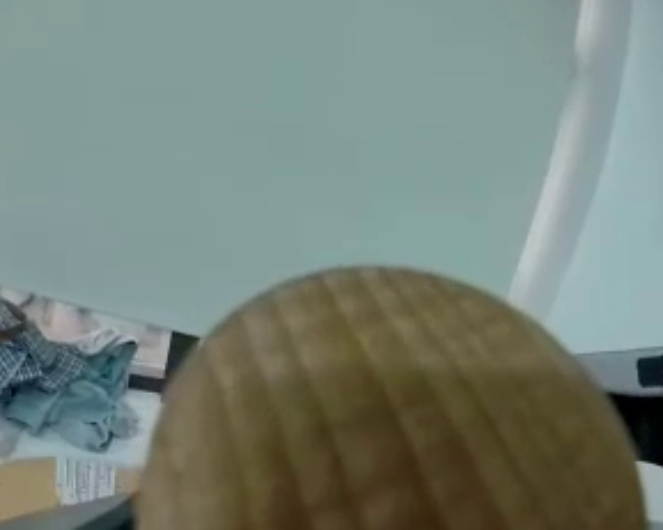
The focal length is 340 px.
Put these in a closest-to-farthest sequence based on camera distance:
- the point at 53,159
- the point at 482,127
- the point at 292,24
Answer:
the point at 53,159 < the point at 292,24 < the point at 482,127

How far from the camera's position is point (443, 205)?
3.134ft

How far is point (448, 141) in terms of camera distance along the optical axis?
92.8cm

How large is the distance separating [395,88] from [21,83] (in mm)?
894

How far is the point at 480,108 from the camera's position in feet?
3.09

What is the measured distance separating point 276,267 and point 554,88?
105.4 centimetres

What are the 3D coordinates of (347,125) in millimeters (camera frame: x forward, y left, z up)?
(847, -42, 347)

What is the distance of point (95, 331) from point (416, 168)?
0.95 metres

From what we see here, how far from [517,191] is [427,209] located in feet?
1.06

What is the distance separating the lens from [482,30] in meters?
0.91

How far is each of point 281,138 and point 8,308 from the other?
28.03 inches

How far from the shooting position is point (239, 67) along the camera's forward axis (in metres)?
0.75

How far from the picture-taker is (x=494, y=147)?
971mm

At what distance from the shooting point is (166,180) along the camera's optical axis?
748mm

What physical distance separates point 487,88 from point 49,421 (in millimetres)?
1408

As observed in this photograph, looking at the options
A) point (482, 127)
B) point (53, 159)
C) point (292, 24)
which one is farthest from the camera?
point (482, 127)

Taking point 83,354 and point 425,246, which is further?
point 425,246

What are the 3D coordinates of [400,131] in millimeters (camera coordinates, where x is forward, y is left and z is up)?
(887, -179, 347)

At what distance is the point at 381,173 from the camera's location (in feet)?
2.92

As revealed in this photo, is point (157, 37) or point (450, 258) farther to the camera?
point (450, 258)

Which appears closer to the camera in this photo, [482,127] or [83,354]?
[83,354]

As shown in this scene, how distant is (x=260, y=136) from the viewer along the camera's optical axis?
794 mm

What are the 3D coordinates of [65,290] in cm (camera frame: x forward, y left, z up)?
(71.8, 65.4, -4.4)
